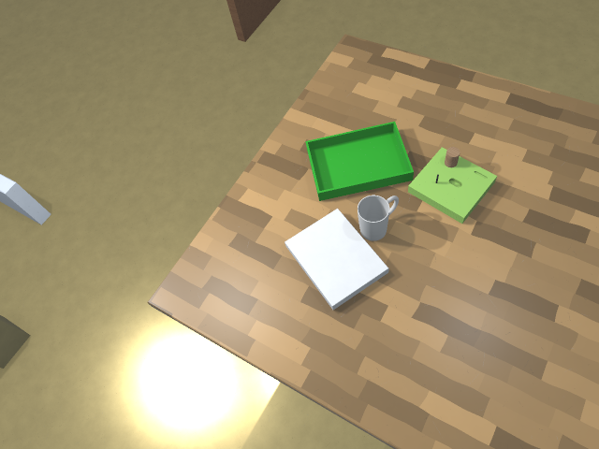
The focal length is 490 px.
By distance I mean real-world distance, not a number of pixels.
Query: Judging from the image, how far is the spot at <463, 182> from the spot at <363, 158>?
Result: Approximately 25.8 centimetres
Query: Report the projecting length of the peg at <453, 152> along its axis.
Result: Approximately 4.2 centimetres
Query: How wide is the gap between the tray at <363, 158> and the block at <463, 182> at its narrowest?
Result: Approximately 1.0 centimetres
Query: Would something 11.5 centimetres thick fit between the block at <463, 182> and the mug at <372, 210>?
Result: No
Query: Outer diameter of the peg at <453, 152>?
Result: Approximately 3.1 centimetres
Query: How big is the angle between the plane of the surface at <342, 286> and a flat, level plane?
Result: Approximately 0 degrees
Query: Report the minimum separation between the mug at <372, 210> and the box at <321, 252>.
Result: Approximately 0.8 centimetres
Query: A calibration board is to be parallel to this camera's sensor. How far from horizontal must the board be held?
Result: Approximately 31 degrees
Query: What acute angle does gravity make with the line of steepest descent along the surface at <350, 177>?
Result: Approximately 90 degrees
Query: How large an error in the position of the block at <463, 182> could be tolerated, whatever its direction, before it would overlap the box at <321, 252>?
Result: Approximately 17.1 centimetres
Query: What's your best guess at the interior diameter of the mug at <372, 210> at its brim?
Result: Approximately 6.7 centimetres
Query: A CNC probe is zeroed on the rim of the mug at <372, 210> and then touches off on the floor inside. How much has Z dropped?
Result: Approximately 9.2 centimetres
